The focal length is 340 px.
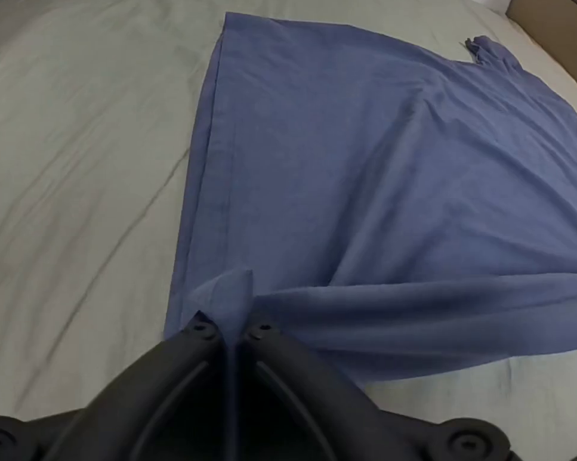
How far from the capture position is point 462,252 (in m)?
0.23

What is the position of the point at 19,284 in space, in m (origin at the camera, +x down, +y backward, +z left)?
(0.040, -0.154, 0.151)

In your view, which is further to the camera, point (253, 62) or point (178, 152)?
point (253, 62)

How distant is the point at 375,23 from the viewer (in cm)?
48.2

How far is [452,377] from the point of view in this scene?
18.1 centimetres

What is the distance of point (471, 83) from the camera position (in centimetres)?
38.3

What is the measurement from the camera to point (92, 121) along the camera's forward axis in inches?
9.29

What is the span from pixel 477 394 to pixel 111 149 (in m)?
0.30

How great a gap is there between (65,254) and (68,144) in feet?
0.33

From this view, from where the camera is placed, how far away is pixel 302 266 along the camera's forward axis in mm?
202

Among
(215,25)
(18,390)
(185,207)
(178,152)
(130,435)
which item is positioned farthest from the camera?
(215,25)

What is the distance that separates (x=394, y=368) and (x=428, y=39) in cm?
54.1

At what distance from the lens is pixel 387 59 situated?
365mm

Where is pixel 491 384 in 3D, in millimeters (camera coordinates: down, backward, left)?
(102, -183, -130)

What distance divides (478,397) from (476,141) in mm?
241

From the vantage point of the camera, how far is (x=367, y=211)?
0.23 metres

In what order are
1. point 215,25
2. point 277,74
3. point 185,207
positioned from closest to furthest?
1. point 185,207
2. point 277,74
3. point 215,25

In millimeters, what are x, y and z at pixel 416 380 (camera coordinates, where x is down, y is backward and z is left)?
(87, -177, -73)

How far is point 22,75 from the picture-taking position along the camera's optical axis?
25.0 centimetres

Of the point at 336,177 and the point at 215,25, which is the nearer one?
the point at 336,177

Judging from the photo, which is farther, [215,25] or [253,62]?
[215,25]

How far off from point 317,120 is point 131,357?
22.8cm

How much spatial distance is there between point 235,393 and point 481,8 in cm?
125.9
